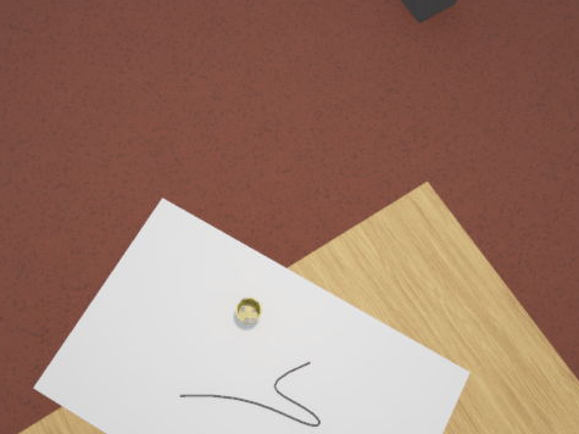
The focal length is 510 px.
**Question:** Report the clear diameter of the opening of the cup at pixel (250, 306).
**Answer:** 4.0 centimetres

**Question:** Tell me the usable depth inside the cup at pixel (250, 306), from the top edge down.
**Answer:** 3.9 centimetres

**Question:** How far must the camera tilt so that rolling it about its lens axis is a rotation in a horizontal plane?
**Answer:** 20°

